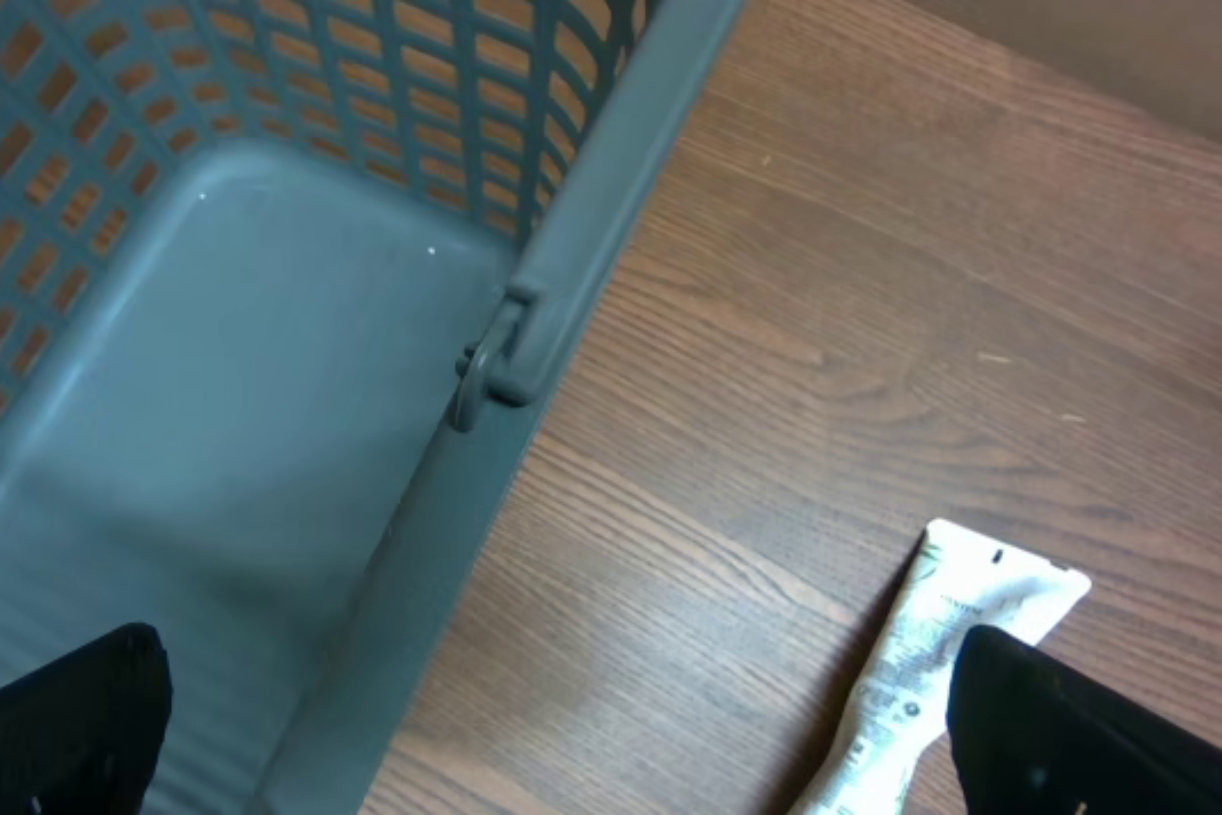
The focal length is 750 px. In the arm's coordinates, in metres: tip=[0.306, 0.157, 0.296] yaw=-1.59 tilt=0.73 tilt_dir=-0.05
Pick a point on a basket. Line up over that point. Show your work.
Basket: at (223, 220)
Where the gripper would land: (533, 631)
Error right in the image ≈ -0.178 m
Error up in the image ≈ 0.221 m
Image right, in the arm's axes = (cos(yaw), sin(yaw)) = (cos(-1.59), sin(-1.59)) = (-0.019, -1.000)
Image up, in the arm's axes = (-sin(yaw), cos(yaw)) = (1.000, -0.019)
Move = error right × image right + error up × image up = -0.178 × (-0.019, -1.000) + 0.221 × (1.000, -0.019) = (0.224, 0.174) m
Target = tip + move = (0.306, 0.157) + (0.224, 0.174) = (0.530, 0.331) m
Distance to move = √(0.224² + 0.174²) = 0.284 m
Lined up before moving (within 0.02 m)? 0.284 ≥ 0.02, so no
